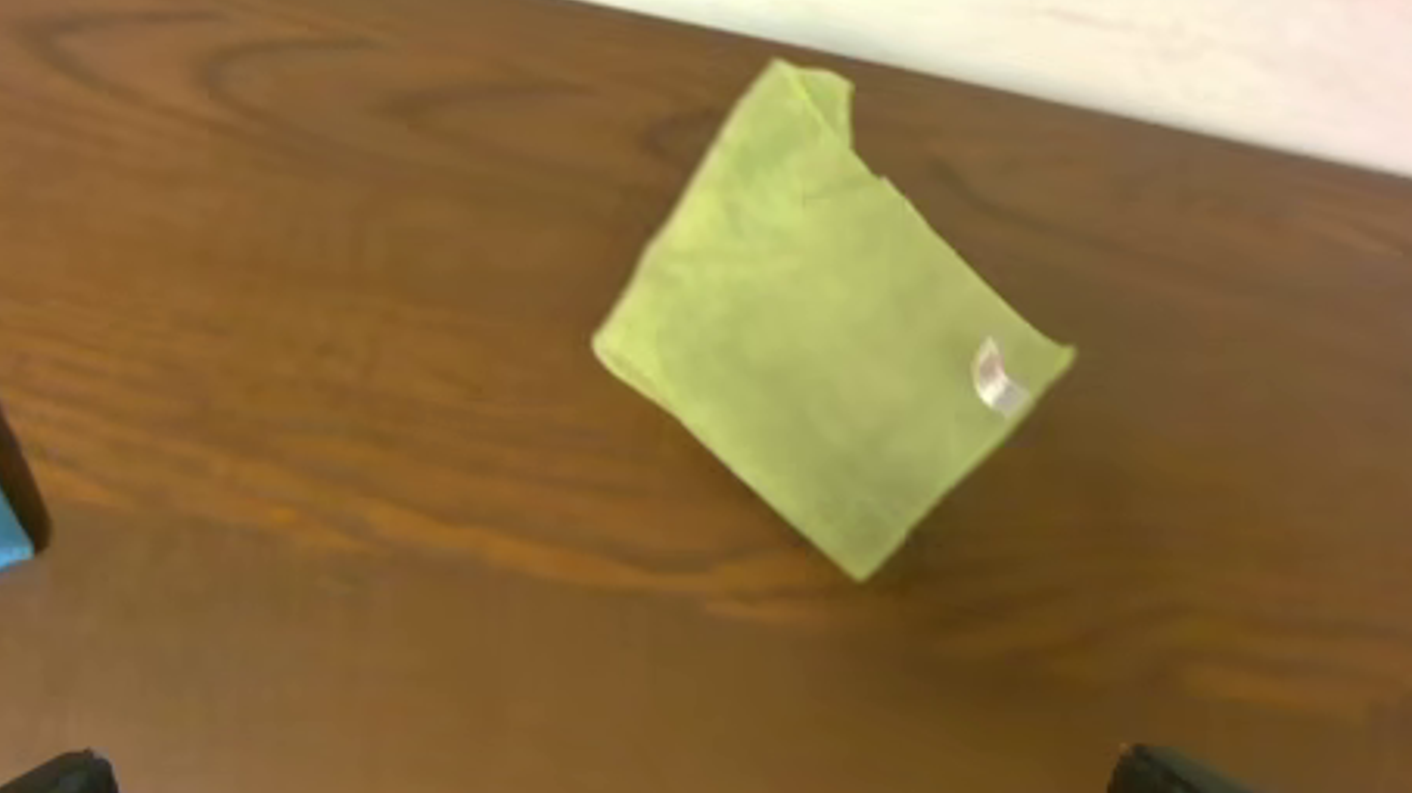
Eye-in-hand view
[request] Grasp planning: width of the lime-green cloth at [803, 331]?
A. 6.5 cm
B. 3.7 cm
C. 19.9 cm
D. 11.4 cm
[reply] C
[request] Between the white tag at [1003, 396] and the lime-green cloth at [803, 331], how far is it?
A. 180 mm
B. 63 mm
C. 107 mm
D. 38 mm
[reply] C
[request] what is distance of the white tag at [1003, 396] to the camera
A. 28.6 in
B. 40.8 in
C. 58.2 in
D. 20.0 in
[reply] D
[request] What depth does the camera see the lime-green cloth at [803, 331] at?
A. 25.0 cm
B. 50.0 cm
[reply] B
